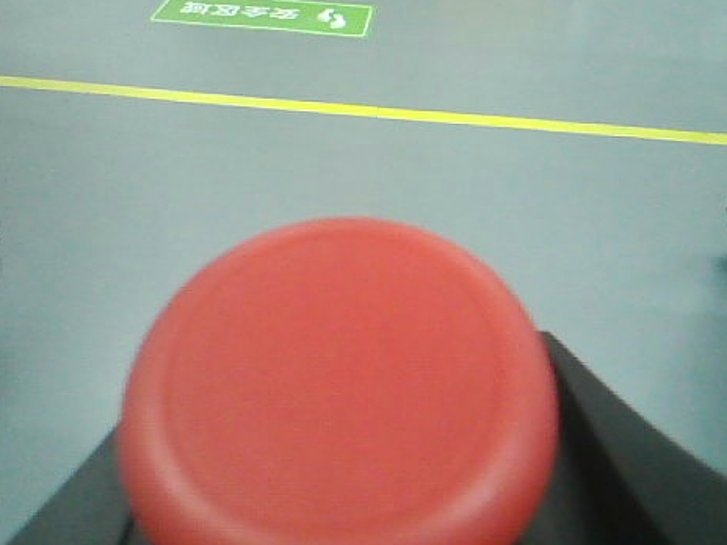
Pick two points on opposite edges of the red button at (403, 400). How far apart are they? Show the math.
Physical size ≈ 4.4 cm
Endpoints: (126, 400), (555, 400)
Size in the image = 555 − 126 = 429 px
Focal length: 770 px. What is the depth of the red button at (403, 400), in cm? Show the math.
Distance = focal length × physical size ÷ size in the image = 770 × 4.4 ÷ 429 = 7.9 cm
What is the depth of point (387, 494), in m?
0.071
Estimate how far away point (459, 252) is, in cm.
9.5
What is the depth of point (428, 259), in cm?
9.3
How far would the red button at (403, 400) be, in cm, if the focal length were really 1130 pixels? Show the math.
Distance = focal length × physical size ÷ size in the image = 1130 × 4.4 ÷ 429 = 11.6 cm
